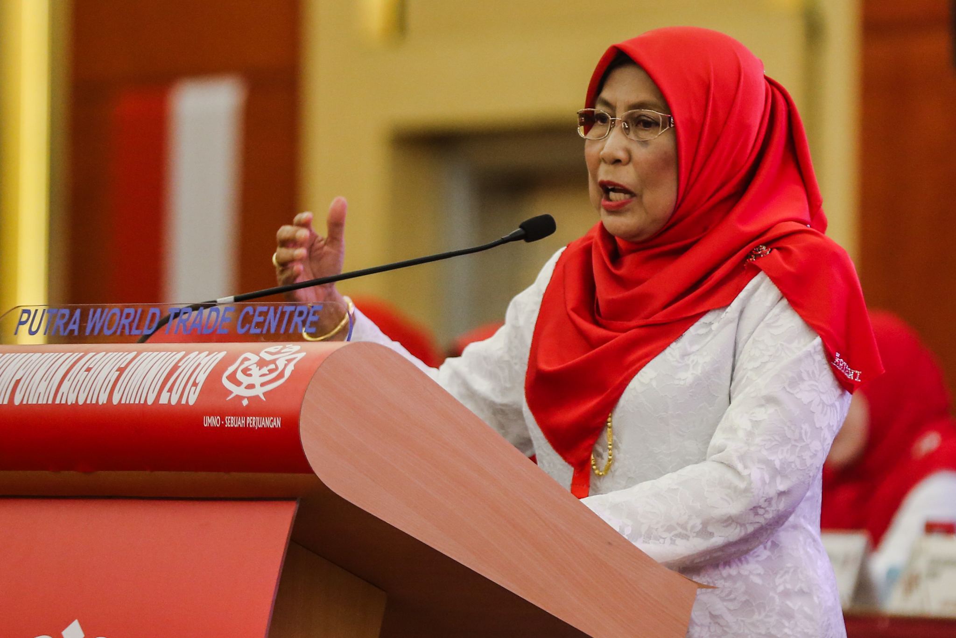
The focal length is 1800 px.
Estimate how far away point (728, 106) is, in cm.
193.9
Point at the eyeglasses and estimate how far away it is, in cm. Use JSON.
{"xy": [628, 123], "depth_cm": 194.1}
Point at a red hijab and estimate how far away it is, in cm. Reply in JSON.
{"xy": [693, 245], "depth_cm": 192.9}
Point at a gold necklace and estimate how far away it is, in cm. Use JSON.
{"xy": [608, 451], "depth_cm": 189.6}
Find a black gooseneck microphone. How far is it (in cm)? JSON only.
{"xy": [521, 233], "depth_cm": 195.9}
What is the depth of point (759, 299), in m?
1.842
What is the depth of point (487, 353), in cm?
208.7
